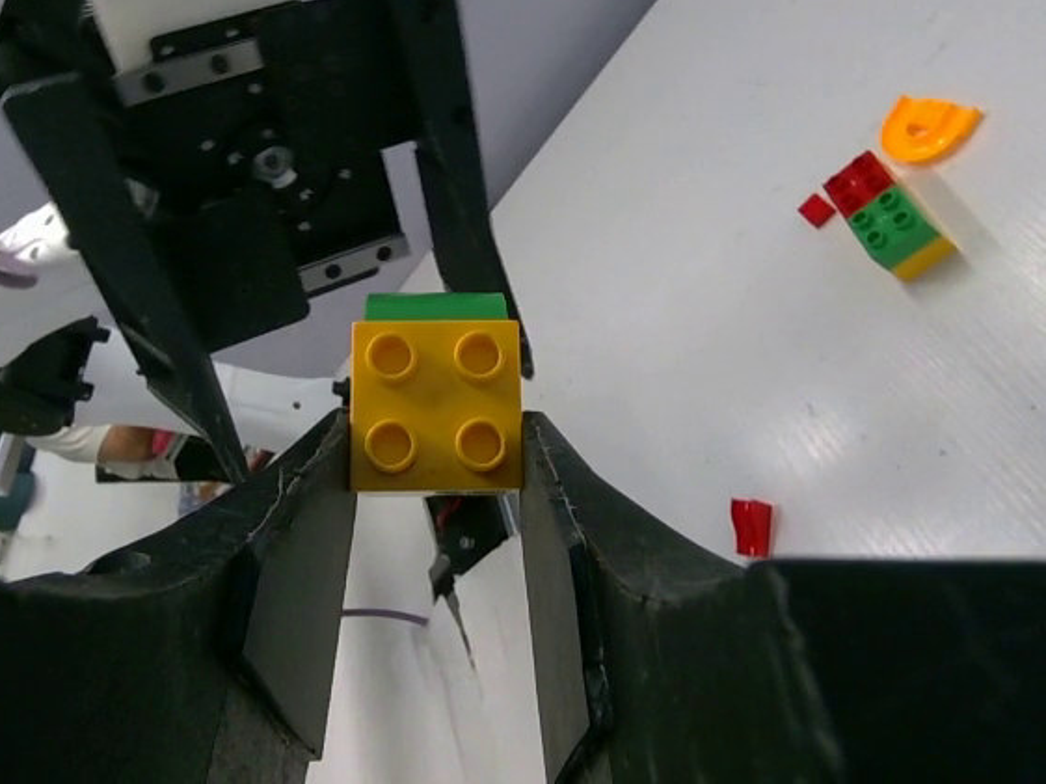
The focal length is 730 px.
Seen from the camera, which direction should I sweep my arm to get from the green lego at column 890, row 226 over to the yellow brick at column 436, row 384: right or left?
Left

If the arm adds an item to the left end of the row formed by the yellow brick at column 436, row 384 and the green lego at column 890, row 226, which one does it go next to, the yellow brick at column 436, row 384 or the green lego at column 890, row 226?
The yellow brick

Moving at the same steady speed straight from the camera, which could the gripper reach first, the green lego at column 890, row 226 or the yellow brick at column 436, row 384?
The yellow brick

